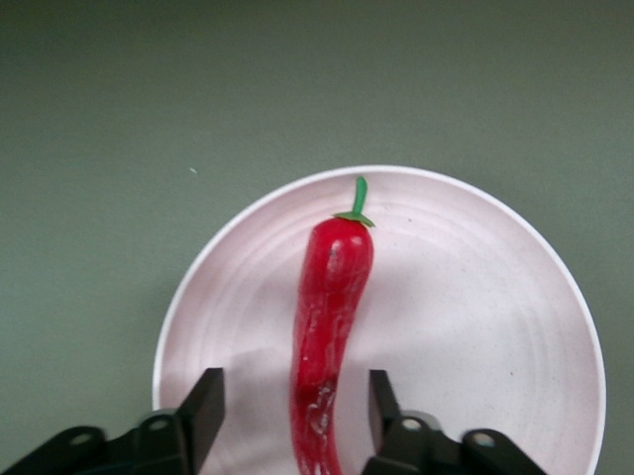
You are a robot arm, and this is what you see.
Query: Given 18 in, is the pale pink plate seen at (475, 327) nearer the camera than that? Answer in JSON.
Result: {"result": true}
Query: The spot at pixel (381, 62) and the red chili pepper seen at (329, 308): which one is nearer to the camera? Answer in JSON.
Result: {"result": "red chili pepper seen at (329, 308)"}
Query: Along the viewing direction, how far away is the spot at pixel (287, 445)? Report lengths in inches. Answer in JSON.
Result: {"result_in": 7.2}
Query: Could you tell me how far apart the red chili pepper seen at (329, 308) and the pale pink plate seen at (475, 327) really are? Report lengths in inches. Answer in JSON.
Result: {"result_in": 3.0}
Query: Let me know the depth of the spot at pixel (449, 355). Report lengths in inches. Answer in JSON.
Result: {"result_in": 7.3}
Query: How far do you reckon the spot at pixel (351, 209) is from the spot at pixel (564, 407)? Report lengths in inches. Answer in JSON.
Result: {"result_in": 5.3}
Query: the depth at the spot at pixel (351, 209)? Report lengths in inches. Answer in JSON.
Result: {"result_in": 7.0}
